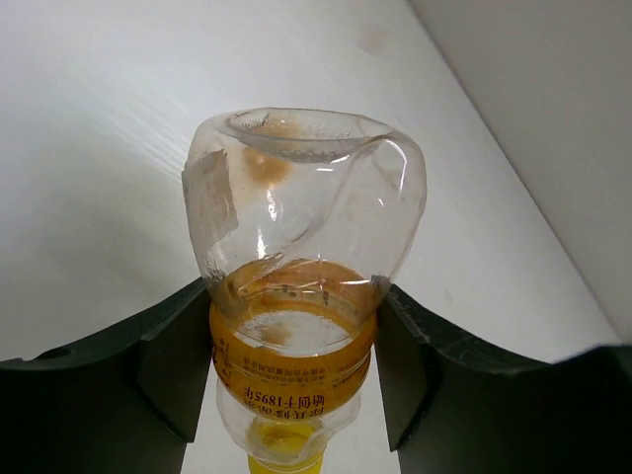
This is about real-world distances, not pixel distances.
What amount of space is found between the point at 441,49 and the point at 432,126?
0.074m

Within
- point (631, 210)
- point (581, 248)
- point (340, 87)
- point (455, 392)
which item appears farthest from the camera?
point (581, 248)

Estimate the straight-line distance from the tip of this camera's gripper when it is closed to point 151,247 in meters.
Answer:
0.143

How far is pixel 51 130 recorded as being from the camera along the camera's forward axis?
21.8 centimetres

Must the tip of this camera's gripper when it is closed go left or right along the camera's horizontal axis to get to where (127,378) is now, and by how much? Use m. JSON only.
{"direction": "left", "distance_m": 0.030}

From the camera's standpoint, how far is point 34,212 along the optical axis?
219 mm

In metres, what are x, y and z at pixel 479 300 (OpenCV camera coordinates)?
(0.194, 0.068, 0.438)

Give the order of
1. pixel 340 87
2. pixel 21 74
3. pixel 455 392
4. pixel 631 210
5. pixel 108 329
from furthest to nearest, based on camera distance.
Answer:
pixel 631 210 → pixel 340 87 → pixel 21 74 → pixel 108 329 → pixel 455 392

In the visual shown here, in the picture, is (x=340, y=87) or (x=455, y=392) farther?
(x=340, y=87)

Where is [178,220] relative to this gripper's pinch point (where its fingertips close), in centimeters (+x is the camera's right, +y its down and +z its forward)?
(-8.2, -3.0, 11.1)

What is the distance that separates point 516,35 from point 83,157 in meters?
0.357

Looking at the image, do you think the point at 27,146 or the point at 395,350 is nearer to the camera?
the point at 395,350

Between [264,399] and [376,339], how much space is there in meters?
0.044

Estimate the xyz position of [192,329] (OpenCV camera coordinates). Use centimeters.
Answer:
(-3.5, 2.6, 11.5)

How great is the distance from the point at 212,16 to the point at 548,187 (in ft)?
1.377

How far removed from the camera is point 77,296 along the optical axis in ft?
0.774

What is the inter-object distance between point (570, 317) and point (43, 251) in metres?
0.635

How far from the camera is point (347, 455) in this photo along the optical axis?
36.9cm

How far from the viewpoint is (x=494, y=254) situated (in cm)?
43.8

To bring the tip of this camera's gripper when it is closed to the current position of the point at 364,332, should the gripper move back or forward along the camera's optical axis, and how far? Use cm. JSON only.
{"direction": "back", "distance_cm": 3.7}

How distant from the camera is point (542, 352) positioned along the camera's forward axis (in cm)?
52.9

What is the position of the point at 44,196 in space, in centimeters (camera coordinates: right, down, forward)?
(-15.2, -2.6, 22.1)

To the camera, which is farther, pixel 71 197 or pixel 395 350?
pixel 71 197

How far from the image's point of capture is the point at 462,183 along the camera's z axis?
39.4 centimetres

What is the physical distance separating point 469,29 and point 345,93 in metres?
0.149

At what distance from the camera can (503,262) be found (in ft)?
1.474

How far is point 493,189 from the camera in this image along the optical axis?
42.0 cm
